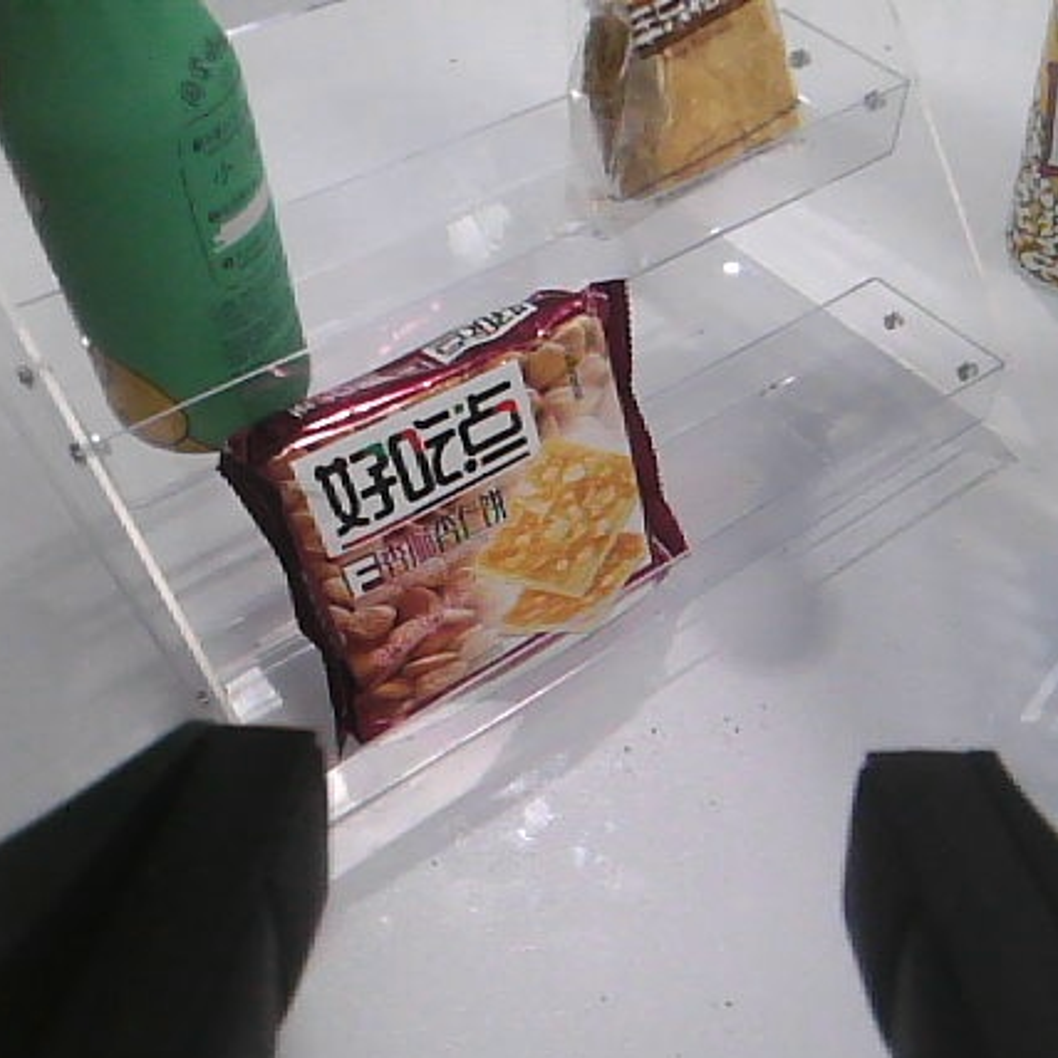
Width-wise, the maroon cracker packet comes in at 13.5 cm.
The 3D distance between the maroon cracker packet @ [469, 511] and the bread @ [682, 87] comes to 17.4 cm.
